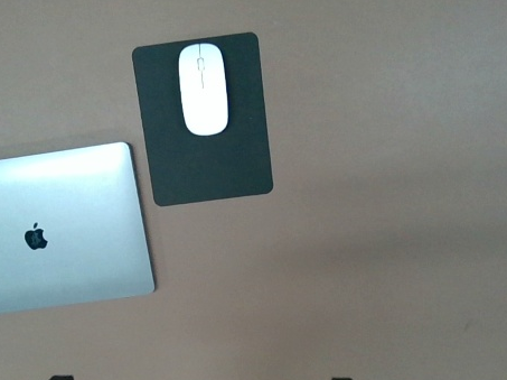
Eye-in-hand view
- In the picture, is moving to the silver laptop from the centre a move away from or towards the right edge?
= away from
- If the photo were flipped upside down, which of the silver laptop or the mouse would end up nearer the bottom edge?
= the mouse
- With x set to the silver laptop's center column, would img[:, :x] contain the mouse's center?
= no
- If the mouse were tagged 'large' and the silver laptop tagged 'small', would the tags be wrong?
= yes
